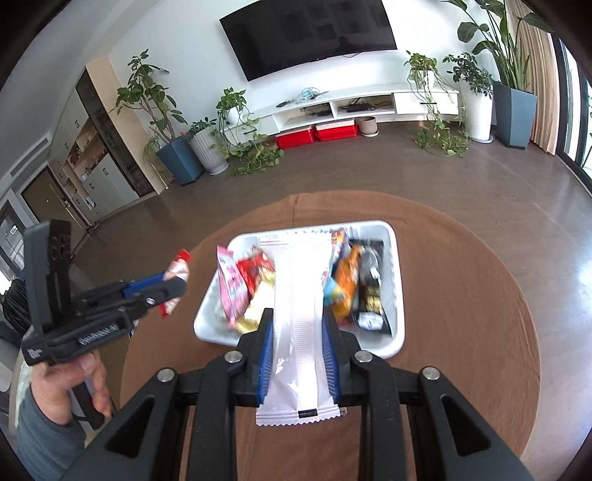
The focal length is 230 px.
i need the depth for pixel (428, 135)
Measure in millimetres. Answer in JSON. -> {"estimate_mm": 1397}
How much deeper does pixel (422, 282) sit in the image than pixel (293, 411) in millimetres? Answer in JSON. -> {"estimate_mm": 183}
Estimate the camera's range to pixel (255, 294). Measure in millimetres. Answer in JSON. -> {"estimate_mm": 277}
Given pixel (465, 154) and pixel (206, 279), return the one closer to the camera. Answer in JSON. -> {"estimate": "pixel (206, 279)"}
